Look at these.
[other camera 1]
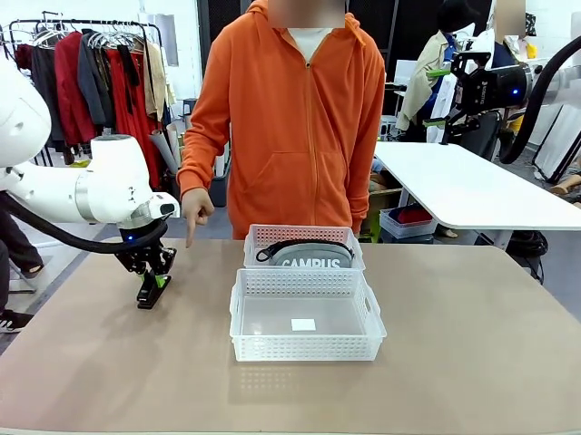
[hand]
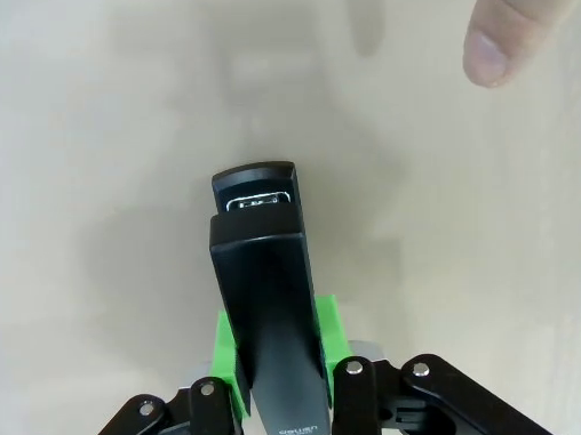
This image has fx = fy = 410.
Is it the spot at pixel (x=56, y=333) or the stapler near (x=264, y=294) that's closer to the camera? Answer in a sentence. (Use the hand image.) The closer one is the stapler near (x=264, y=294).
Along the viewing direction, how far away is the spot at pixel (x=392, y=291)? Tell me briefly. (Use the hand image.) 18.7 centimeters, roughly.
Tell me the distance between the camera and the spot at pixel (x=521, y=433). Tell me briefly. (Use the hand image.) Approximately 7.5 centimeters.
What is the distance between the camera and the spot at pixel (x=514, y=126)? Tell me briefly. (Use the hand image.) Close to 17.0 centimeters.
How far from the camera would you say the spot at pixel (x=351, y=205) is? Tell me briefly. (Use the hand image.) 17.2 centimeters from the camera.
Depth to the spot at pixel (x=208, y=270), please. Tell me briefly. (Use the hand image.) About 17.3 centimeters from the camera.
